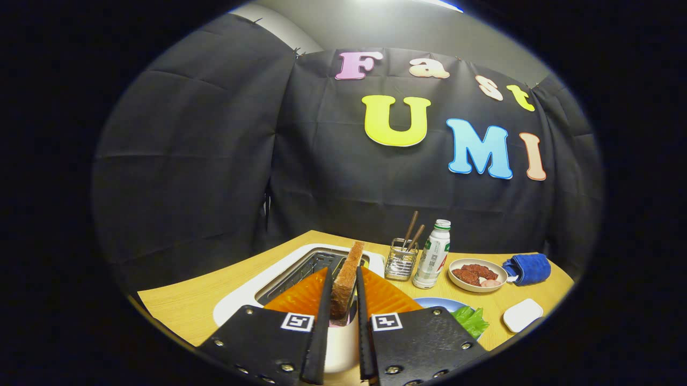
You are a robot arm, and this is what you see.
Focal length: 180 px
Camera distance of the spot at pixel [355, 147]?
It's 766mm away.
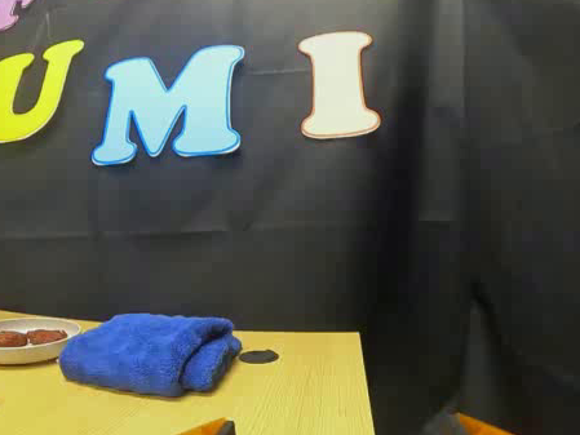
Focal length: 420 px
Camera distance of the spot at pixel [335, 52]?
It's 706mm away.
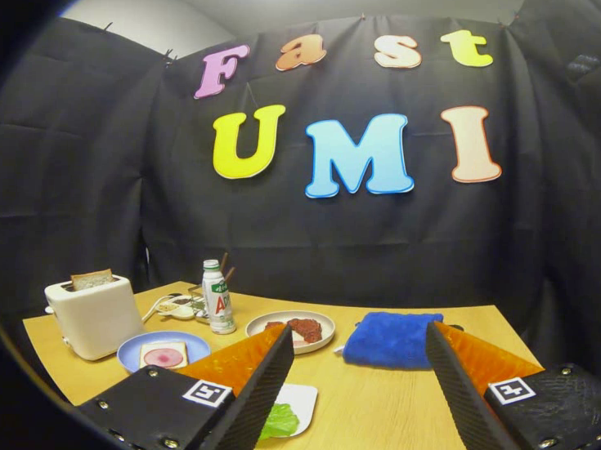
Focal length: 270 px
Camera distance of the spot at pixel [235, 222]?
It's 836mm away.
